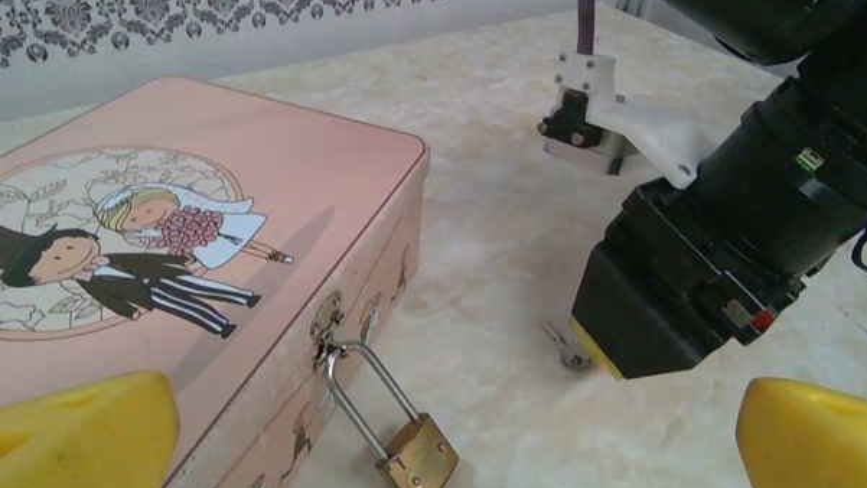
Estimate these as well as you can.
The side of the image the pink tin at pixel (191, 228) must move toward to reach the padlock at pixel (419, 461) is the right.
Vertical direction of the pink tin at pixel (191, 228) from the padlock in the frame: up
